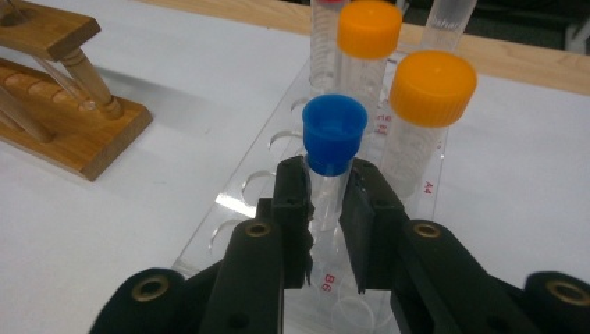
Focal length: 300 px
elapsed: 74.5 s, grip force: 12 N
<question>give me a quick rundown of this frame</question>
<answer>A black gripper is around a blue-topped tube at a clear acrylic rack holding other tubes, some with orange caps, with a wooden rack off to the left on a white table.</answer>
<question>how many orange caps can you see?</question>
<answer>There are two orange caps.</answer>
<question>Which sits in front relative to the camera, point (35, 288) or the blue-capped tube at (331, 149)?</question>
<answer>the blue-capped tube at (331, 149)</answer>
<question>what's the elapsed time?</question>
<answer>74.5 s</answer>
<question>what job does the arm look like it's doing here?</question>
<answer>handling tubes in a rack</answer>
<question>From the camera's point of view, is point (88, 144) more than 10 cm away? Answer yes or no.</question>
<answer>yes</answer>
<question>Tell me which of point (148, 166) and point (505, 231) sits nearer to the lens.</question>
<answer>Point (505, 231), by the look of it.</answer>
